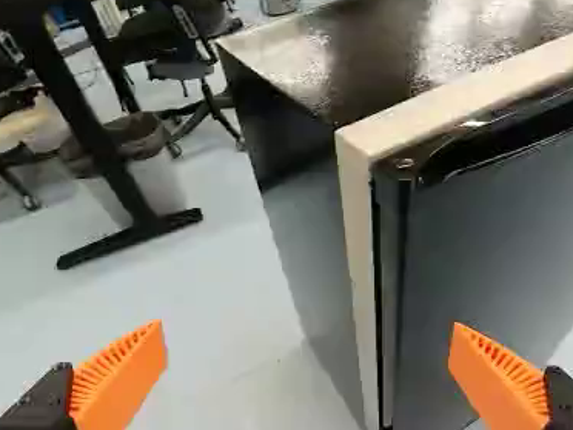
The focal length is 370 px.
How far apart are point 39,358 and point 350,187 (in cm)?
126.4

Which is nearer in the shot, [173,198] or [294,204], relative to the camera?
[294,204]

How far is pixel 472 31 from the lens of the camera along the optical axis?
403 mm

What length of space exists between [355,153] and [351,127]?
2.8cm

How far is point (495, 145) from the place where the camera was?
10.54 inches

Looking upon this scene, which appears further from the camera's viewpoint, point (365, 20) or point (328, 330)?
point (328, 330)

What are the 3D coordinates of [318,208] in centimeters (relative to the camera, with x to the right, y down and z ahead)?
(3.7, -0.6, 42.1)

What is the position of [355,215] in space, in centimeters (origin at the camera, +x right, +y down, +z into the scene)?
(6.3, 0.1, 33.3)

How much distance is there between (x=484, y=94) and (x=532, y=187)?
0.091 m

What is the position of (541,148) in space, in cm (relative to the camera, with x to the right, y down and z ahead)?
(20.1, -5.2, 28.2)

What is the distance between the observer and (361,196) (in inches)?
12.16

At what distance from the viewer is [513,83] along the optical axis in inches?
11.85

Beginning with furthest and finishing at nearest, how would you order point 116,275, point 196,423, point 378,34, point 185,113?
point 185,113, point 116,275, point 196,423, point 378,34

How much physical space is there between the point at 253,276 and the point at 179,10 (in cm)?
102.1

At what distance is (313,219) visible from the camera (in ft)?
1.492

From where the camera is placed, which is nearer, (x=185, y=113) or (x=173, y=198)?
(x=173, y=198)

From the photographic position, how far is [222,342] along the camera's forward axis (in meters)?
1.062

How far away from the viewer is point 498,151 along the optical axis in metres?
0.268

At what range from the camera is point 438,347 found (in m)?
0.430

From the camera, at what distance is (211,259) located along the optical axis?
1.329 meters

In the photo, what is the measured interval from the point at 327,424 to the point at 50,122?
2566mm

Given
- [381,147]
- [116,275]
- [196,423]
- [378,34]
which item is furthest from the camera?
[116,275]

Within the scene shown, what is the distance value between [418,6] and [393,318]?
405 millimetres
